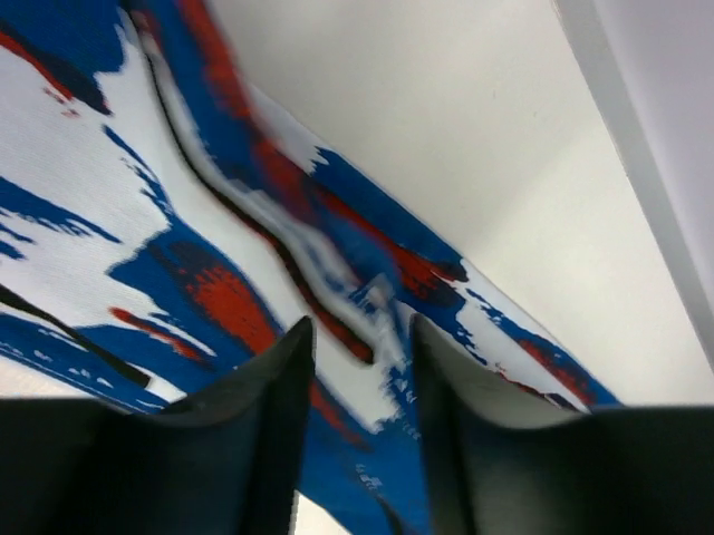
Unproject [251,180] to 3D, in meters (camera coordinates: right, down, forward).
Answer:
(-0.048, -0.038, 0.187)

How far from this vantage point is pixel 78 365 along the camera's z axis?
0.616 feet

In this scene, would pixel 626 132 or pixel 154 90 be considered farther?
pixel 626 132

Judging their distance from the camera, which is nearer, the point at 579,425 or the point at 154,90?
the point at 579,425

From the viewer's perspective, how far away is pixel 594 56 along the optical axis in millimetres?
231

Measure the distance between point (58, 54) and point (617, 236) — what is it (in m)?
0.31

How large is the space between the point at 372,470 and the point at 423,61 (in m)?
0.24

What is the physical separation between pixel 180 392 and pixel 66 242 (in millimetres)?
85

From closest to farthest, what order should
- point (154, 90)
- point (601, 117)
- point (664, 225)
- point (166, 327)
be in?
point (154, 90)
point (166, 327)
point (601, 117)
point (664, 225)

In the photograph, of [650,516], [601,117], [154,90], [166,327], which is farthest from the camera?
[601,117]

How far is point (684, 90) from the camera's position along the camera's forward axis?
0.25 m

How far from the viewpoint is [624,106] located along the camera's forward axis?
0.822 ft

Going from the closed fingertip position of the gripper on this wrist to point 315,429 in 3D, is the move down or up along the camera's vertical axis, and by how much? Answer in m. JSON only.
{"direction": "down", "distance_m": 0.072}

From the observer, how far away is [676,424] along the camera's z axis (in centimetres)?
3.3

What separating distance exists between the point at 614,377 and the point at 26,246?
39.0 centimetres

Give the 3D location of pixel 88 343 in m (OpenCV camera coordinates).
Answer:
(-0.118, 0.032, 0.186)

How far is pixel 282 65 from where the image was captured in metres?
0.18

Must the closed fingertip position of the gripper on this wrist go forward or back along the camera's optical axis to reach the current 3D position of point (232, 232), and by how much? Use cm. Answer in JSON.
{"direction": "forward", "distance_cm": 4.3}

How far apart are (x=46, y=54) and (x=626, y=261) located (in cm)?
33.5

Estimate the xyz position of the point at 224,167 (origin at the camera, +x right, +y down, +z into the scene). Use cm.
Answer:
(-5.7, -4.2, 18.1)

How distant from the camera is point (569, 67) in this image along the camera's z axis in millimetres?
229

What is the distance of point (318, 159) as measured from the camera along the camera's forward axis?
0.20 meters

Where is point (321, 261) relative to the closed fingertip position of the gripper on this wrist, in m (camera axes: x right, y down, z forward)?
(-0.018, -0.022, 0.063)

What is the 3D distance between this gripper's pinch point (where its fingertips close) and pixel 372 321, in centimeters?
8.6

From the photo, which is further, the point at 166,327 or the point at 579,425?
the point at 166,327

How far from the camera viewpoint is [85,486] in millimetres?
31

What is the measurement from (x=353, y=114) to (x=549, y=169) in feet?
0.40
